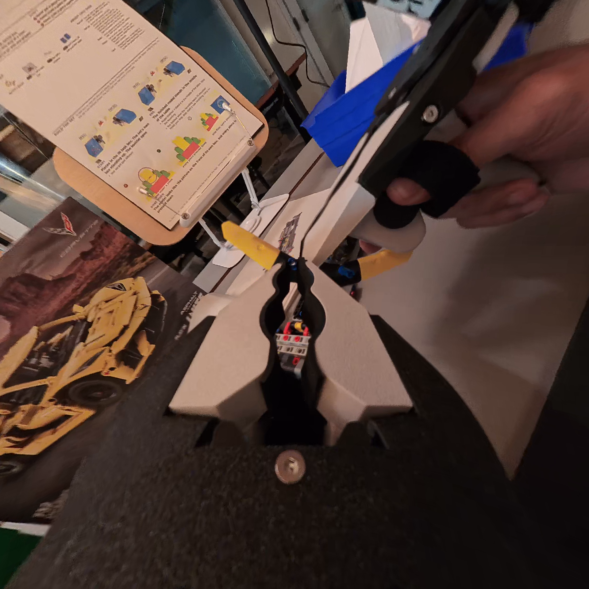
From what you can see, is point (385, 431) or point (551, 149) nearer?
point (385, 431)

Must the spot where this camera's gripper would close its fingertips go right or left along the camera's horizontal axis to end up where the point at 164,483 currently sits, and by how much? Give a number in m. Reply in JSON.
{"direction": "left", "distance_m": 0.025}

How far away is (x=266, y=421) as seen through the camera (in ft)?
0.72

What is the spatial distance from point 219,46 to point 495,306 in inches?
194.47

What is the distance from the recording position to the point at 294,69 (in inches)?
70.80

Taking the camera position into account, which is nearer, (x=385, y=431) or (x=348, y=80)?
(x=385, y=431)

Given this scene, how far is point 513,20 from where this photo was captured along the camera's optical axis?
0.344ft

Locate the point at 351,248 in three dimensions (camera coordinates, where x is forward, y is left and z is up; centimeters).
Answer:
(29.4, -6.8, 5.5)

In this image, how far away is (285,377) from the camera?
0.22 m

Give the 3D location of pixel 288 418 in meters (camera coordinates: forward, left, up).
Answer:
(0.210, 0.005, -0.106)

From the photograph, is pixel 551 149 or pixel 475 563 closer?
pixel 475 563

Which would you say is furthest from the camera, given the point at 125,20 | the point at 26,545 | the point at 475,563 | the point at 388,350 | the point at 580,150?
the point at 125,20

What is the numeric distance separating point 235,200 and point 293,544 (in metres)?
2.94

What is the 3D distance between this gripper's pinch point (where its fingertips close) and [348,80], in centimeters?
53.7

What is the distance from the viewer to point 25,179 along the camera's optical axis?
3.10 m

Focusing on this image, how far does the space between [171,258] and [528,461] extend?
2465mm

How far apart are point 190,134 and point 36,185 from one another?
4240mm

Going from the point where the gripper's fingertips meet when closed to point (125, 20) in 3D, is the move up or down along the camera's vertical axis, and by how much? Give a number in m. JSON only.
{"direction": "up", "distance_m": 0.479}

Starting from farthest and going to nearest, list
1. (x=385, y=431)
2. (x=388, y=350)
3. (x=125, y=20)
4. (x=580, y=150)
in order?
(x=125, y=20) > (x=580, y=150) > (x=388, y=350) > (x=385, y=431)

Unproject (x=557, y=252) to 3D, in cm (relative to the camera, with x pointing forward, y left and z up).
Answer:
(16.4, -17.5, 2.8)

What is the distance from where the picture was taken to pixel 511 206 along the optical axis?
14.1cm

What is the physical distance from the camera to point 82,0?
43.4cm

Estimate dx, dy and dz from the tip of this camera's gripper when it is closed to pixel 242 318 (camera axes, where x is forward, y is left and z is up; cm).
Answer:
(-5.8, 2.0, -2.4)

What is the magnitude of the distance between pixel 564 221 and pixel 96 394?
0.55 meters

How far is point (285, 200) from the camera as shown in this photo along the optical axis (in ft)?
1.87

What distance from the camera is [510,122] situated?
0.11m

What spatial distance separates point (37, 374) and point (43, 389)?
22 millimetres
